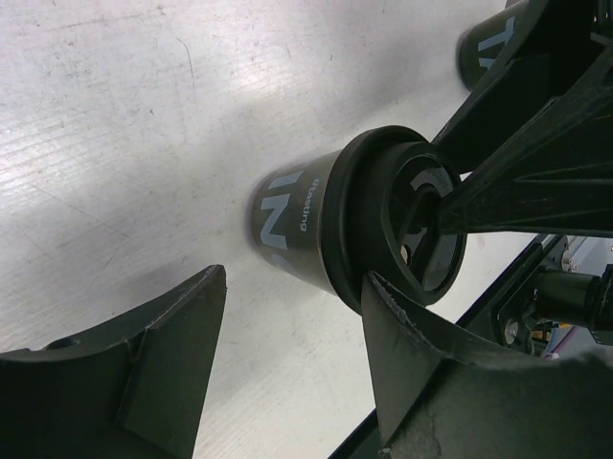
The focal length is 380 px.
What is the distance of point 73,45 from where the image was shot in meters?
0.173

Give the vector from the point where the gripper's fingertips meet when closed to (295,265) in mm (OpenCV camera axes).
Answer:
(1, -2, 34)

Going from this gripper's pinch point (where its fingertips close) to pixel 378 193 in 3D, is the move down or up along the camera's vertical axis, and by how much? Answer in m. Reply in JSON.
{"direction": "up", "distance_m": 0.032}

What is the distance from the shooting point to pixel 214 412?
0.227 metres

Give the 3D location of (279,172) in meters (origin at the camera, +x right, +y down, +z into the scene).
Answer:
(-0.015, -0.037, 0.230)

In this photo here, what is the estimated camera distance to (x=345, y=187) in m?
0.146

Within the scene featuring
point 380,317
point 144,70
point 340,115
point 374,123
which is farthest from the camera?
point 374,123

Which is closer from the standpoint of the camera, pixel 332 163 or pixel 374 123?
pixel 332 163

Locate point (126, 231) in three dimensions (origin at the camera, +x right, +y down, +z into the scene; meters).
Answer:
(-0.091, -0.001, 0.192)

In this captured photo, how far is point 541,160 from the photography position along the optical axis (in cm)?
13.7

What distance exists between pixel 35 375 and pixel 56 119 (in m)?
0.164

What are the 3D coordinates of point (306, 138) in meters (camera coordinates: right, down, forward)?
(0.002, -0.065, 0.255)

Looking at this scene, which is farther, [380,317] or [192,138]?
[192,138]

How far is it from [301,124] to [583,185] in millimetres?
164

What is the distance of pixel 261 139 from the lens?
0.769ft

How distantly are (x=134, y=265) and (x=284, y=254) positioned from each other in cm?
7.9

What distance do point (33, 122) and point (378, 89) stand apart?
227mm

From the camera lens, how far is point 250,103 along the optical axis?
0.229m

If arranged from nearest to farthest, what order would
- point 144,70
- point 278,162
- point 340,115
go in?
point 144,70, point 278,162, point 340,115

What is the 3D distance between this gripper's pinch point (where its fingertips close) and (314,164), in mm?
59

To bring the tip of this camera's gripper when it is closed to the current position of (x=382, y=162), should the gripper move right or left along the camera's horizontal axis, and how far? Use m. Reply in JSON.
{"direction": "right", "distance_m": 0.036}

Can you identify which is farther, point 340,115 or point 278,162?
point 340,115

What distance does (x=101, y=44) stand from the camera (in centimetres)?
18.0

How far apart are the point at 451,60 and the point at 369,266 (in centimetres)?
28.6

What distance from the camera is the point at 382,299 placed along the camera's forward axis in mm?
108

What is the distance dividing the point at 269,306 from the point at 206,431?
3.28 inches

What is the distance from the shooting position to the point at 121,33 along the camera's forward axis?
0.185 metres
